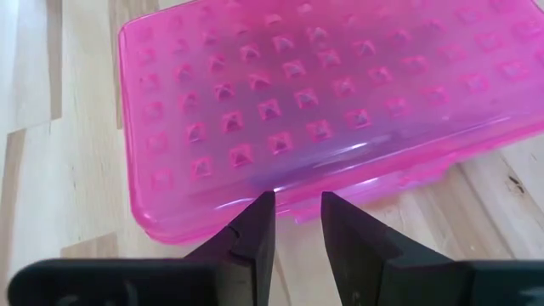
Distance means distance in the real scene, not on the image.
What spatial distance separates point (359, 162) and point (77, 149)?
0.655ft

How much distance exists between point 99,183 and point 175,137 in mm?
104

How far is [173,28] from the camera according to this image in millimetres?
147

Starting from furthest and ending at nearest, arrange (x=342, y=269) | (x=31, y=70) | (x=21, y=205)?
(x=31, y=70) > (x=21, y=205) > (x=342, y=269)

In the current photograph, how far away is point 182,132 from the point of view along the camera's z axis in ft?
0.41

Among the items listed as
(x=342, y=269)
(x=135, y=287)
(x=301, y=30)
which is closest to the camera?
(x=135, y=287)

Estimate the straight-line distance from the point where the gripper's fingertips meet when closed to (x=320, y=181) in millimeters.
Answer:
14

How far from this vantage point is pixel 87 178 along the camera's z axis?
0.630 feet

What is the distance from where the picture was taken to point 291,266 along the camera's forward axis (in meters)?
0.16

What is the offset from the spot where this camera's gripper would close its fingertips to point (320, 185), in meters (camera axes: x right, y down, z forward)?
(0.010, -0.006, 0.009)

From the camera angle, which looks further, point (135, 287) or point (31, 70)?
point (31, 70)

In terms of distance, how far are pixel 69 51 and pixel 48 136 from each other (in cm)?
8.1

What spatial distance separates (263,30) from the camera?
0.14 meters

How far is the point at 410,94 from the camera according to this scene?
0.12m

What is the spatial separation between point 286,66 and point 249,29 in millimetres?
30

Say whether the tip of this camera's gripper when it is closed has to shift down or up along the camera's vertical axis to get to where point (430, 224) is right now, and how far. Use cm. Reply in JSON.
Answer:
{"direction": "down", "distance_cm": 2.1}

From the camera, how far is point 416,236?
0.16m

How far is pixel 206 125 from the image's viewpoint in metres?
0.12

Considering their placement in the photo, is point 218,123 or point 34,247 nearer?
point 218,123

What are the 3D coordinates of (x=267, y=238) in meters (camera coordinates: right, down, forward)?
(-0.002, 0.023, 0.077)

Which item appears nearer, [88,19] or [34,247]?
[34,247]

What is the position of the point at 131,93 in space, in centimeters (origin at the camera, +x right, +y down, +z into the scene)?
(-7.1, -3.1, 13.7)

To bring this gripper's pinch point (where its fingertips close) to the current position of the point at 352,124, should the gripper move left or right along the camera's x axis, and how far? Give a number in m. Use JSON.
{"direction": "right", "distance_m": 0.023}

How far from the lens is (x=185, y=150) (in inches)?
4.81

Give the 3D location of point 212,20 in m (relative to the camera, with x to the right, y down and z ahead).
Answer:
(-0.032, -0.071, 0.145)

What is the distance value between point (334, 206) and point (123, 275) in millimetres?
68

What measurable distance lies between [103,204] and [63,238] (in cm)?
3.2
